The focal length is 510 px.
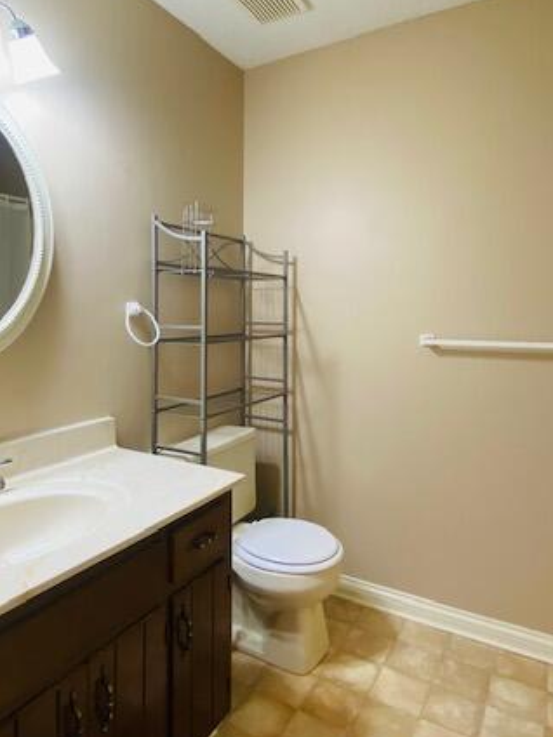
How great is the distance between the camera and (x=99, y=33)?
156cm

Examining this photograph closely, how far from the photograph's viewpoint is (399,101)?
2.02 metres

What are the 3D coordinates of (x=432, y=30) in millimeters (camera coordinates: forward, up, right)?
(1927, 1352, 619)

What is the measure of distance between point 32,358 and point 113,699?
2.87 ft

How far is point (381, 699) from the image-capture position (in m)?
1.81

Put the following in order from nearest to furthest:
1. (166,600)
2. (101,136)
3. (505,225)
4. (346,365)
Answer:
1. (166,600)
2. (101,136)
3. (505,225)
4. (346,365)

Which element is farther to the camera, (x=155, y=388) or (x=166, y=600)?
(x=155, y=388)

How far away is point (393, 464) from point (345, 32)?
1.84 m

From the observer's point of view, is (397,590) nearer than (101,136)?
No

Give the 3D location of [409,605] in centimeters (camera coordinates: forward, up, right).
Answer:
(226, -97, 54)

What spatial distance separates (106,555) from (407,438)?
1430 mm

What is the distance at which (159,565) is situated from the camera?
1223mm

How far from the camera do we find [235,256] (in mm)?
2374

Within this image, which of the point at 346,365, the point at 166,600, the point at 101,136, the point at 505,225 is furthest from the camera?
the point at 346,365

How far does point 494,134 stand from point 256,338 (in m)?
1.23

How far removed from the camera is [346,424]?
2.30 meters

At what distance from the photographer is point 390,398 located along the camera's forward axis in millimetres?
2188

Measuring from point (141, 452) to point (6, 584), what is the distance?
0.89m

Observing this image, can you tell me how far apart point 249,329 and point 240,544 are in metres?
1.03

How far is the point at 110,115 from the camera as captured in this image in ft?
5.34

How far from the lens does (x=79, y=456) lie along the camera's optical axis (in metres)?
1.60

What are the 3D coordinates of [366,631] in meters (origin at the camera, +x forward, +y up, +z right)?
(2.16, -1.03, 0.35)

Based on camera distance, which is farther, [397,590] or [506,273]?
[397,590]
